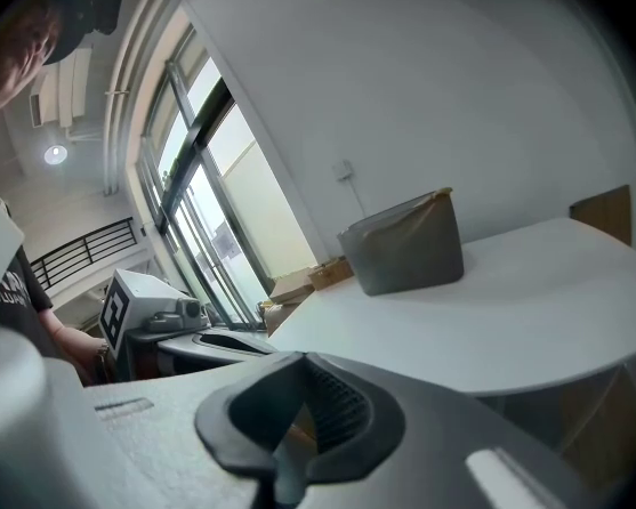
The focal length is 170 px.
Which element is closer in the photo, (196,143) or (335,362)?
(335,362)

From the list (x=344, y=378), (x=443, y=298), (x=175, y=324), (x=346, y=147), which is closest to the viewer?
(x=344, y=378)

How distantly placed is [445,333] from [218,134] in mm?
2330

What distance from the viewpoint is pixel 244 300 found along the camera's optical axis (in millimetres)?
2325

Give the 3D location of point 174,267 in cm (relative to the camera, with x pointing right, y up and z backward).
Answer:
(-314.3, -24.3, -305.7)

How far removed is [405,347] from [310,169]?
92.7cm

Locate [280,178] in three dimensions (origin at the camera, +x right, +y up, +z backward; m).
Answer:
(-0.223, 0.464, -0.991)

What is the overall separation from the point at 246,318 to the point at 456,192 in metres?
2.818

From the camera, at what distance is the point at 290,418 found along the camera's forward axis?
0.080m

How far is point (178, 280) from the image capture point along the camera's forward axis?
3043 mm

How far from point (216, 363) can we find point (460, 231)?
3.183 feet

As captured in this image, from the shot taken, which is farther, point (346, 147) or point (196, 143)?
point (196, 143)

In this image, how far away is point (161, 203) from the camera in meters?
2.370

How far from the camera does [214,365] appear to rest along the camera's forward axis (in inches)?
3.95

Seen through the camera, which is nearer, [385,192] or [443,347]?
[443,347]

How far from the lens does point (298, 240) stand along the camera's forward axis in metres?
1.524

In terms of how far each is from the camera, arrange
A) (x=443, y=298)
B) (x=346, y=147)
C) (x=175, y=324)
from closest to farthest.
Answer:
(x=175, y=324)
(x=443, y=298)
(x=346, y=147)

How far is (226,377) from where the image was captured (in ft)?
0.200

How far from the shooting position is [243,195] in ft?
5.378

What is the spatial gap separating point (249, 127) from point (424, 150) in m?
1.018

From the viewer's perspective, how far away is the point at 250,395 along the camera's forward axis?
0.059 metres

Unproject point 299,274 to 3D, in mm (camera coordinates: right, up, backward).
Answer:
(-114, -125, -1068)

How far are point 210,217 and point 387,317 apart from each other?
2.322 m
